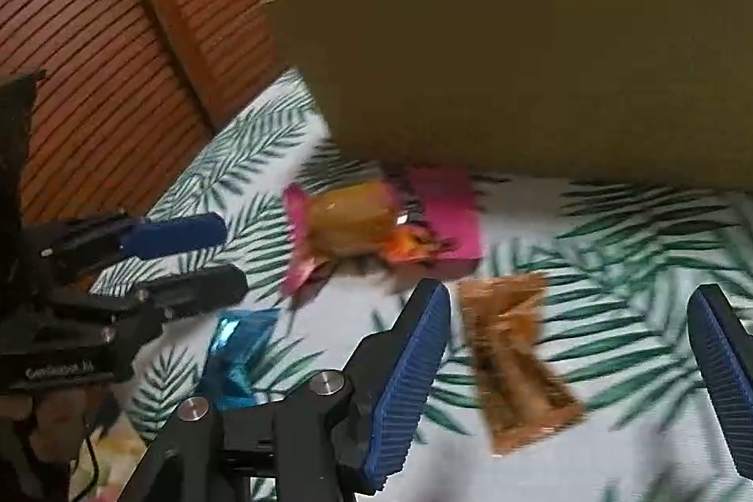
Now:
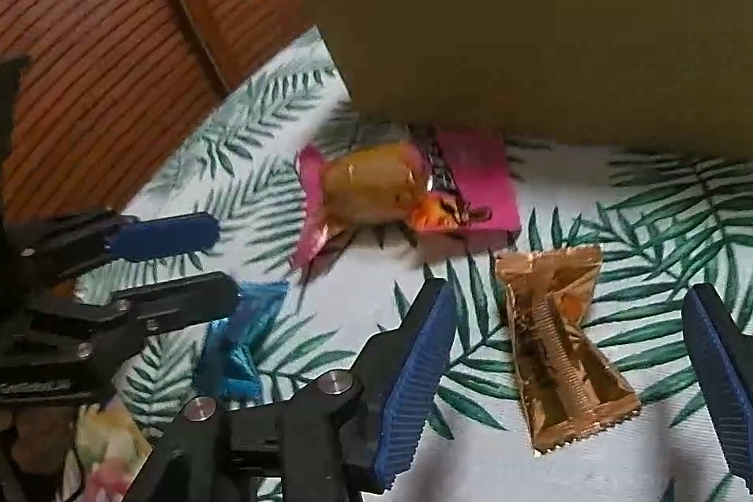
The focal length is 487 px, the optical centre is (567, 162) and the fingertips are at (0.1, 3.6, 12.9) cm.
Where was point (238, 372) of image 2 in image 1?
[236, 390]
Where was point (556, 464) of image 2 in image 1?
[512, 465]
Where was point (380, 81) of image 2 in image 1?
[358, 120]
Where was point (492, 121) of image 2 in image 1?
[460, 157]
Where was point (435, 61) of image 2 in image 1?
[404, 104]
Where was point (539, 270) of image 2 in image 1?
[496, 294]
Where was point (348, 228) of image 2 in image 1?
[330, 260]
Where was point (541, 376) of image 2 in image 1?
[499, 387]
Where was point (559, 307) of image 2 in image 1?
[512, 327]
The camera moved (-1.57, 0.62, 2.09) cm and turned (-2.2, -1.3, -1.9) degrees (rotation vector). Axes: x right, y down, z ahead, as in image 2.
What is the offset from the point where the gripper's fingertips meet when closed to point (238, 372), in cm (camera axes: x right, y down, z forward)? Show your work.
Same point in image 1: (236, 390)
Lens distortion: too large to triangulate
Estimated depth ≈ 15.5 cm
Right of the camera ≈ -13.7 cm
Down from the camera ≈ 8.8 cm
From the fingertips = (right, down, depth) - fingertips = (-13.7, 8.8, 15.5) - (0.1, 3.6, 12.9) = (-13.8, 5.2, 2.6) cm
Is that point where the fingertips would close? no
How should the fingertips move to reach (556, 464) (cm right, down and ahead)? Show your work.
Same point in image 1: (512, 465)
Lens distortion: too large to triangulate
Estimated depth ≈ 12.9 cm
Right of the camera ≈ -0.4 cm
Down from the camera ≈ 9.3 cm
From the fingertips = (right, down, depth) - fingertips = (-0.4, 9.3, 12.9) - (0.1, 3.6, 12.9) = (-0.5, 5.7, 0.0) cm
Is that point where the fingertips would close? no
